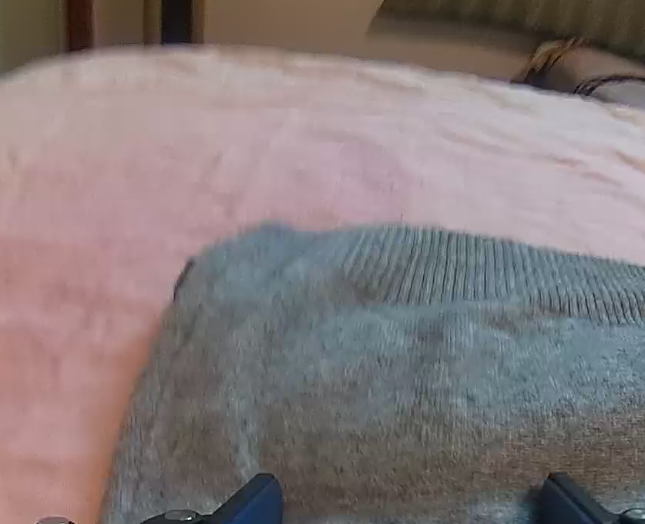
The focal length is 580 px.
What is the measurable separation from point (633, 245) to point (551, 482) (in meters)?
0.22

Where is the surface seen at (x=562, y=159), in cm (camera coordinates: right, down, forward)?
(17.2, -8.0, 39.3)

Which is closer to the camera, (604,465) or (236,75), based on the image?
(604,465)

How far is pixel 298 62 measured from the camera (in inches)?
23.07

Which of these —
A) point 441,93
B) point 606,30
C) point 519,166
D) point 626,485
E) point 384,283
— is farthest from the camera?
point 606,30

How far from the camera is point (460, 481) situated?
5.43 inches

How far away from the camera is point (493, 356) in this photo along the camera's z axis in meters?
0.18

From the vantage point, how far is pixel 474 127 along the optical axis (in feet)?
1.42

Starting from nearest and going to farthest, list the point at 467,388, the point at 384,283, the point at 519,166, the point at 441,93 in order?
the point at 467,388, the point at 384,283, the point at 519,166, the point at 441,93

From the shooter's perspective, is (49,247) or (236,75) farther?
(236,75)

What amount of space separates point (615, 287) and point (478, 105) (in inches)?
12.21

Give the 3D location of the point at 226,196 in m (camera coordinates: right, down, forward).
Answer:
(-0.052, -0.035, 0.306)

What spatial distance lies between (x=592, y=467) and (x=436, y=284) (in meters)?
0.10

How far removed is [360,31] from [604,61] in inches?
21.64

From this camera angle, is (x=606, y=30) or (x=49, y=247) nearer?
(x=49, y=247)

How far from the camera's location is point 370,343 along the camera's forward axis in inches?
7.37

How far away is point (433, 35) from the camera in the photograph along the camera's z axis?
126.4cm

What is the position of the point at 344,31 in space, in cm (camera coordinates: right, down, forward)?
(3.7, -53.9, 127.3)

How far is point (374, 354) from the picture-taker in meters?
0.18

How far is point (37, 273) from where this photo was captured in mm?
237

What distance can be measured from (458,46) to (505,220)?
3.626 feet

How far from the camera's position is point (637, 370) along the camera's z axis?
0.18 meters

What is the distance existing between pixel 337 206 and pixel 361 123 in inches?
5.42
